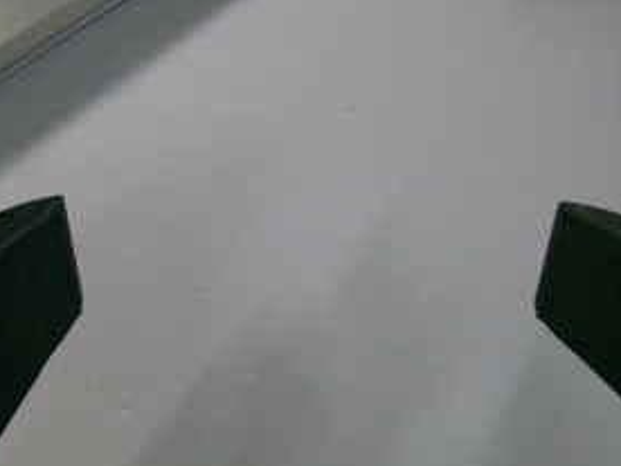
300 millimeters — is the spot at x=86, y=151 closer than that to the camera?
=> yep
Compute the depth of the spot at x=534, y=174 in camera coordinates. In millimeters, please. Number only.
=> 189
Now determine: the spot at x=460, y=228 or the spot at x=349, y=426, which is farther from the camera?
=> spot at x=460, y=228
Give the depth of the spot at x=525, y=115 relative to the camera. In millimeters, please. Number only.
=> 204
